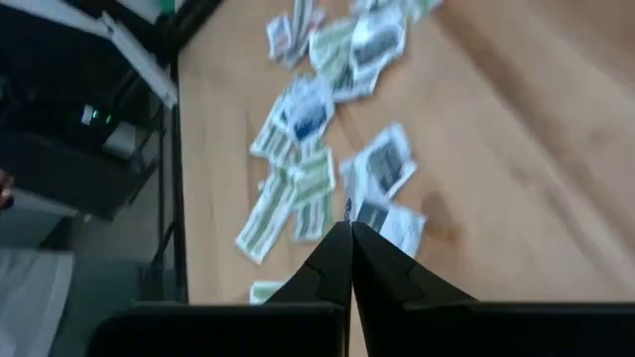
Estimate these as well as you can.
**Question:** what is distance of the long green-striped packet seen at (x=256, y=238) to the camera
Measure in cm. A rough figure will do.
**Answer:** approximately 27 cm

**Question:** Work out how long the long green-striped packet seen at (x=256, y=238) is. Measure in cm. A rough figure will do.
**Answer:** approximately 8 cm

